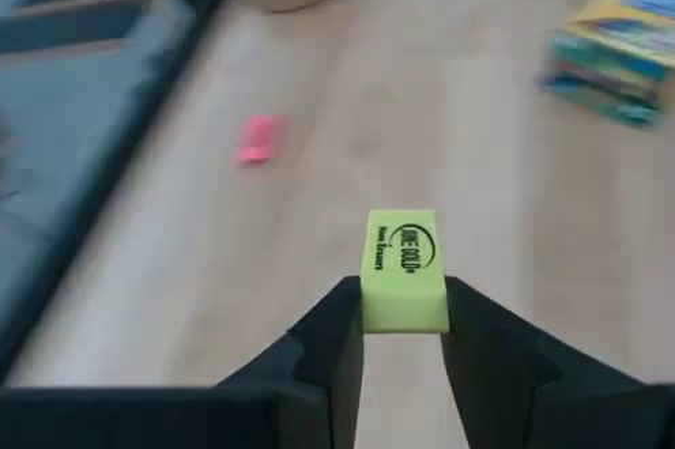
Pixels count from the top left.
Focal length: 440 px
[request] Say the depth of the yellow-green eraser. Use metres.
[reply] roughly 0.10m
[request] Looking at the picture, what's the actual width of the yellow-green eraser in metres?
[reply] roughly 0.02m
